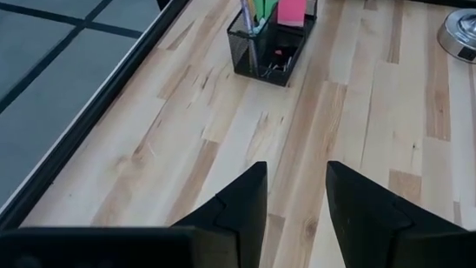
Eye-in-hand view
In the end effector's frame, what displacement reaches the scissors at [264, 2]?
Left: 2.6 centimeters, up: 9.1 centimeters, forward: 42.8 centimeters.

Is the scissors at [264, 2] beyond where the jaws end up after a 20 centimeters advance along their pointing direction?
Yes.

